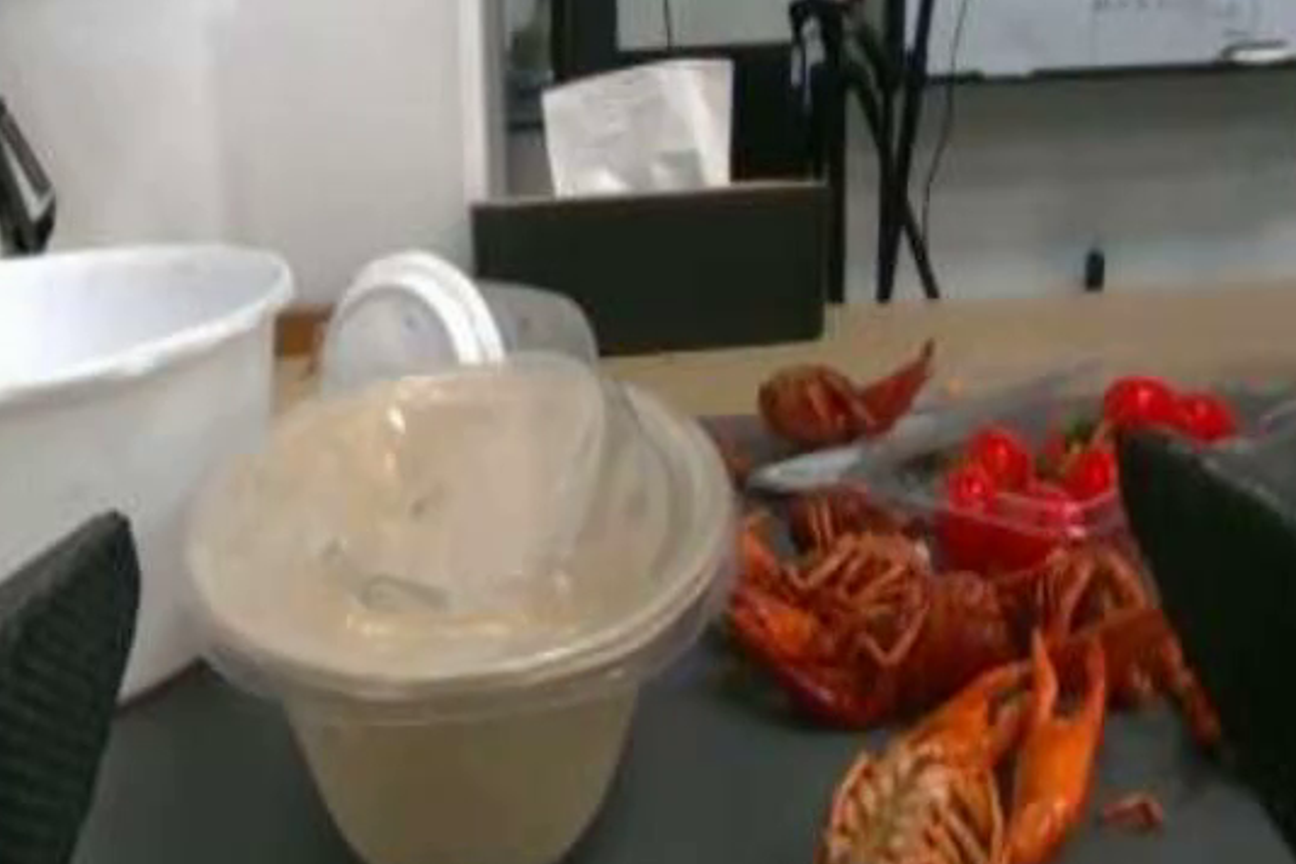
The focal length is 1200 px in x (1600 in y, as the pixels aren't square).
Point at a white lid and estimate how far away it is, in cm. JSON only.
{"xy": [413, 314], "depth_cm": 47.0}
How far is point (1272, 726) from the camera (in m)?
0.10
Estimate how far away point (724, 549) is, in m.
0.28
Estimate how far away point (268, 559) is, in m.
0.29
